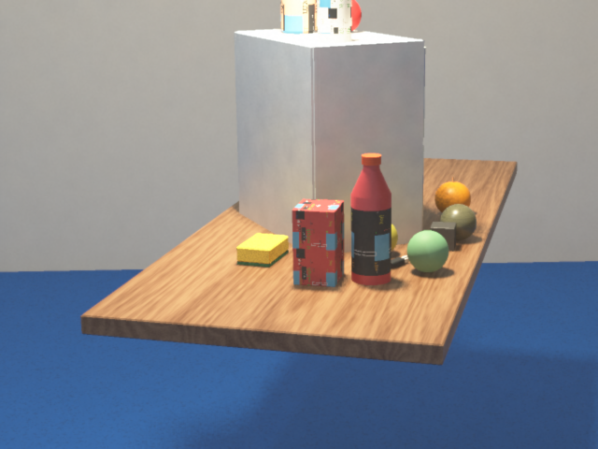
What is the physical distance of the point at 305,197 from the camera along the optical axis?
1.861 metres

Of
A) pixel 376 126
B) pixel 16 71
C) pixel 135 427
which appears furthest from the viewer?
pixel 16 71

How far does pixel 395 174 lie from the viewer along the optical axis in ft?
6.185

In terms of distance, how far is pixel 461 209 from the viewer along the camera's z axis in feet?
6.277

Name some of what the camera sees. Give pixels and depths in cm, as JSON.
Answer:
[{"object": "box", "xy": [318, 242], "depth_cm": 168.2}, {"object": "sponge", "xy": [263, 250], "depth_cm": 179.3}]

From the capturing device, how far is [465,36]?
13.771 ft

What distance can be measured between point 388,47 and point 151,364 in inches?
73.39

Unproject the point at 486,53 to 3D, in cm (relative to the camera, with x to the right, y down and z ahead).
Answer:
(71.7, -65.3, 421.5)

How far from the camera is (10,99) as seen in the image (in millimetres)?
4233

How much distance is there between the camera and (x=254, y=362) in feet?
11.258

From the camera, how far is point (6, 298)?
13.369 feet

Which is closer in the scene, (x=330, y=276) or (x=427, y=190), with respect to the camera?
(x=330, y=276)

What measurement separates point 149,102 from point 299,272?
2664 millimetres

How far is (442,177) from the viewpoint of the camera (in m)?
2.444

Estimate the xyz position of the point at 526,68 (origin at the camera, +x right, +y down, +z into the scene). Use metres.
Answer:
(0.874, -0.598, 4.231)

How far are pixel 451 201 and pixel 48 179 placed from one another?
8.457 ft

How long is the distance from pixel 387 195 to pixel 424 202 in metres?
0.555

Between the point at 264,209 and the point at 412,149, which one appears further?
the point at 264,209
